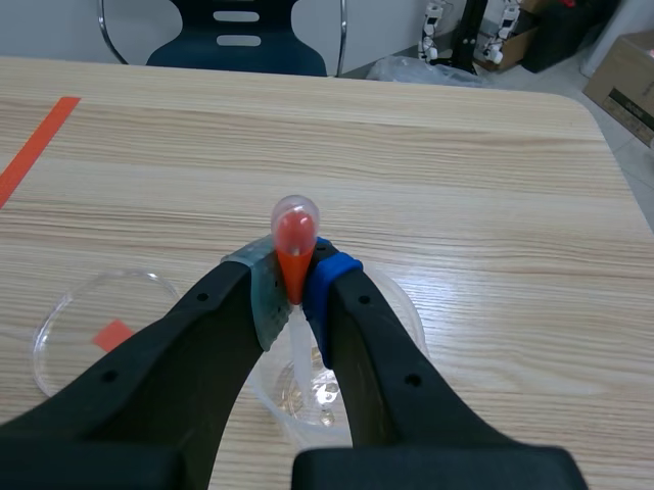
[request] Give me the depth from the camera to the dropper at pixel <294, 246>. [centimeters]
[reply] 10.3 centimeters, roughly.
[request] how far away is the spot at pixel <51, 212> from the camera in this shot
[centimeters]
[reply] 31.4 centimeters.
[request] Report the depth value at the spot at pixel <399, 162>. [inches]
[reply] Somewhere near 14.4 inches.
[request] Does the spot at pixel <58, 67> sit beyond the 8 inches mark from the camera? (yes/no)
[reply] Yes
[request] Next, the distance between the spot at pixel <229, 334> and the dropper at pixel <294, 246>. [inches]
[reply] Best guess: 1.1 inches.
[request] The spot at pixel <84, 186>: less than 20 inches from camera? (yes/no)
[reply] Yes
